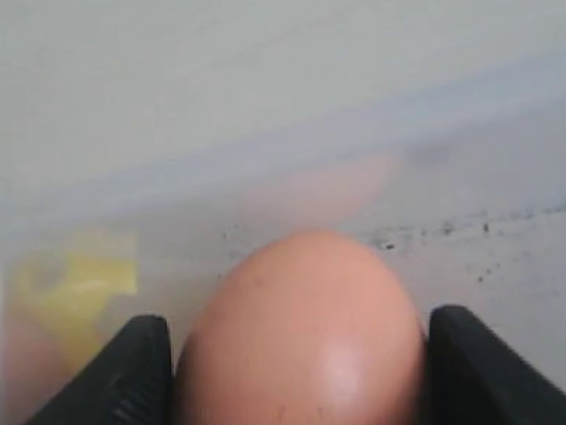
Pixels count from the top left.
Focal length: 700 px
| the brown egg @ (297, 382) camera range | 9.8 cm |
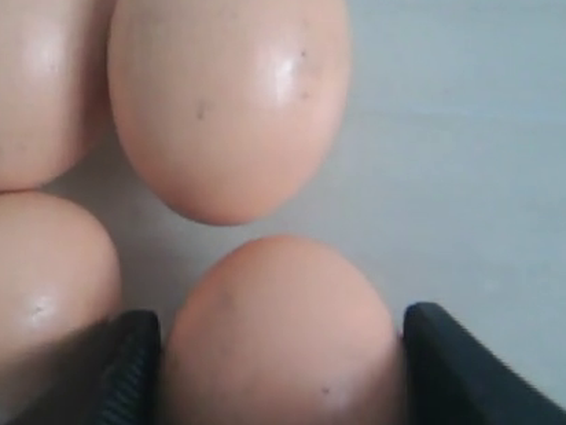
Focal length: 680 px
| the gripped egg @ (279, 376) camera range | 9.5 cm |
